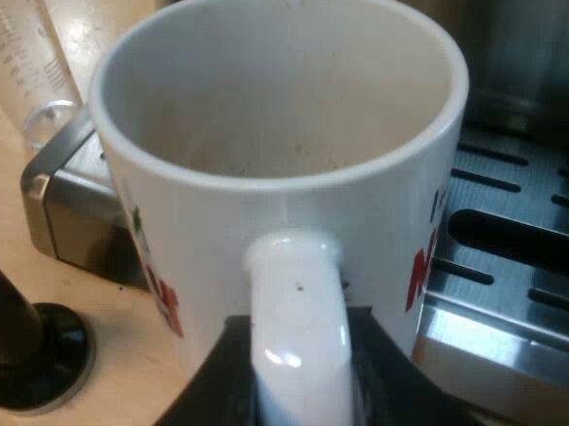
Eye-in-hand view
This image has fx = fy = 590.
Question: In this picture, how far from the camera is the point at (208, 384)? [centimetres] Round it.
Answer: about 8 cm

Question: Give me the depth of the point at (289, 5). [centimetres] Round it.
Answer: about 16 cm

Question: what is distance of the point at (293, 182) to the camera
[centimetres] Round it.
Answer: about 10 cm

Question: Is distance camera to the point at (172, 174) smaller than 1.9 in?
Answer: nope

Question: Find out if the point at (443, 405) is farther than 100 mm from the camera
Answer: nope

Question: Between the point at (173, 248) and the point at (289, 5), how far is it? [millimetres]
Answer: about 75 mm

